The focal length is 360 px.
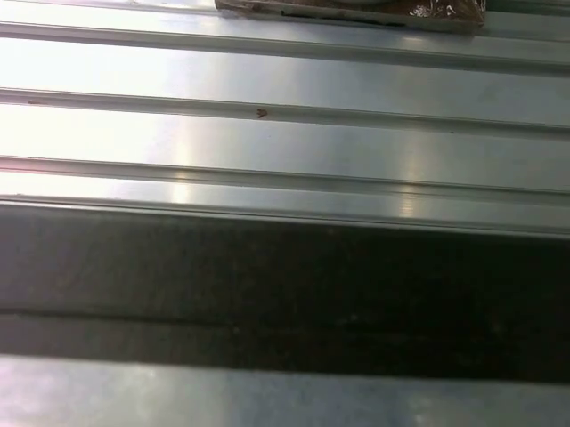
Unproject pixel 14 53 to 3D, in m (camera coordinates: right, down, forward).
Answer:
(-0.157, -0.096, 0.205)

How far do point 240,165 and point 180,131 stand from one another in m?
0.041

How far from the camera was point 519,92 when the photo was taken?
21.1cm

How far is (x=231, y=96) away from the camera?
207 mm

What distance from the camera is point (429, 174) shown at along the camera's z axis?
20.2 cm

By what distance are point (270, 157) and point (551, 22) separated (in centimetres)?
19.4

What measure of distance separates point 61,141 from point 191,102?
7.6 cm

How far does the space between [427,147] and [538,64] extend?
8.8cm

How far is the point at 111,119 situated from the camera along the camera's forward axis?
0.664ft

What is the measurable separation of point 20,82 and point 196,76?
102 millimetres

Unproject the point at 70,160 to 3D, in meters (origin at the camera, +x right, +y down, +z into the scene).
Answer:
(-0.120, -0.032, 0.198)

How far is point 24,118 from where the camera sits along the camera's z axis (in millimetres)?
201

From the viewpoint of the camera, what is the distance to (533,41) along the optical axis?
0.214 m

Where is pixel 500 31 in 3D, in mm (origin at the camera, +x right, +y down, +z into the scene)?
(133, -114, 214)

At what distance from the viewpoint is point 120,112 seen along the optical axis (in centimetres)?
20.4

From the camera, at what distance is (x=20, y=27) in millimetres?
206

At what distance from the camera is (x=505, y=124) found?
20.6 centimetres

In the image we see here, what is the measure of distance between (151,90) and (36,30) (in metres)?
0.078
